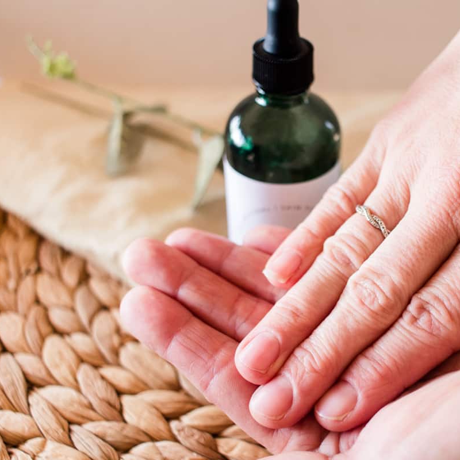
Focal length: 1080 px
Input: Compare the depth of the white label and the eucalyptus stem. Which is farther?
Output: the eucalyptus stem
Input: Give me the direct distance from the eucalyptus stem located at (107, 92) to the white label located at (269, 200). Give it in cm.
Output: 14.6 cm
